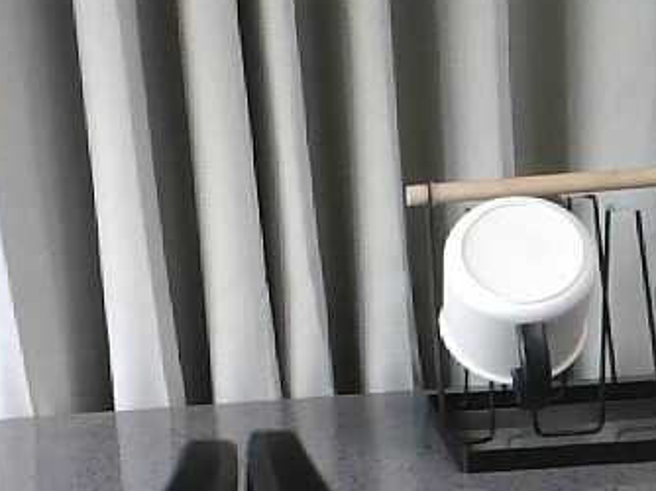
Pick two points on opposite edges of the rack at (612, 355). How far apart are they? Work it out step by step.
Physical size: about 18.7 cm
Endpoints: (597, 172), (622, 460)
Size in pixels = sqrt((622 - 597)^2 + (460 - 172)^2) = 289 px
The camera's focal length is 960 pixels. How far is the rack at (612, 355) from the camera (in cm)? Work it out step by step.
Depth = focal length * physical size / size in pixels = 960 * 18.7 / 289 = 62.1 cm
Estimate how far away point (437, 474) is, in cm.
60.9
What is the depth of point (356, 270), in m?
0.802
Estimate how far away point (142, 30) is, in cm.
77.6
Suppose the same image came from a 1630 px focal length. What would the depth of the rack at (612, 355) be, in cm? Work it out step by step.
Depth = focal length * physical size / size in pixels = 1630 * 18.7 / 289 = 105.5 cm
